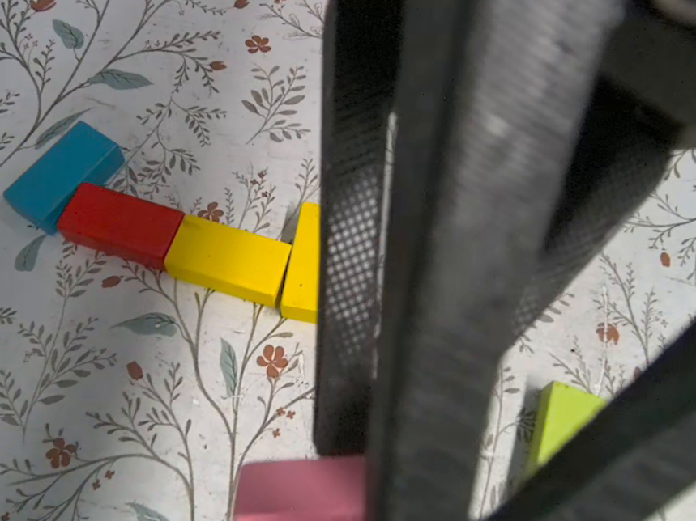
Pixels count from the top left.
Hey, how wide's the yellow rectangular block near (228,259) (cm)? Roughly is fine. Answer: 3 cm, roughly.
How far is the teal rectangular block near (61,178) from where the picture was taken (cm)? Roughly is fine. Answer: 30 cm or so.
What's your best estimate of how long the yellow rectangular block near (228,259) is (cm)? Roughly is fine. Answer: Looks like 6 cm.
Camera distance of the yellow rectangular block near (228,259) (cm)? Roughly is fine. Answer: It's roughly 28 cm from the lens.
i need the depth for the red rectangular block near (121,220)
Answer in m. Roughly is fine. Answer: Roughly 0.29 m from the viewpoint.
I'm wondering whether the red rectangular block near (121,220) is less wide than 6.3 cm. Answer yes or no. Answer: yes
